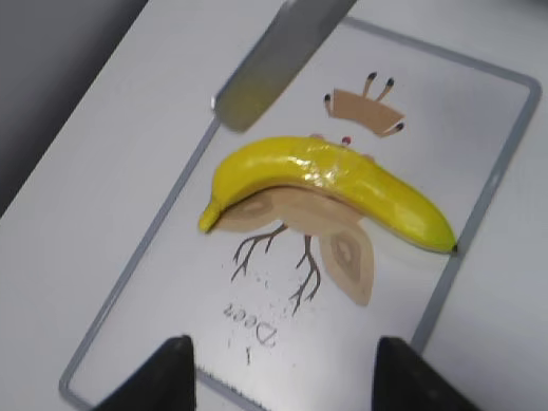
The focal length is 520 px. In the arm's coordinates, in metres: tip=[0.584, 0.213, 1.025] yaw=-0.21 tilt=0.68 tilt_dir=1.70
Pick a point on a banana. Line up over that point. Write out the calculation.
Banana: pixel (309, 163)
Going straight down, the gripper lands at: (374, 385)
Offset right in the picture ≈ -0.034 m
Offset up in the picture ≈ 0.148 m
Picture right, in the arm's axes = (cos(yaw), sin(yaw)) = (cos(-0.21), sin(-0.21)) = (0.978, -0.208)
Picture up, in the arm's axes = (-sin(yaw), cos(yaw)) = (0.208, 0.978)
Move = offset right * picture right + offset up * picture up = -0.034 * (0.978, -0.208) + 0.148 * (0.208, 0.978) = (-0.002, 0.152) m
New position = tip + move = (0.584, 0.213) + (-0.002, 0.152) = (0.582, 0.365) m
Length of the move = sqrt((-0.002)^2 + 0.152^2) = 0.152 m
Already lined up (within 0.02 m)? 0.152 >= 0.02, so no
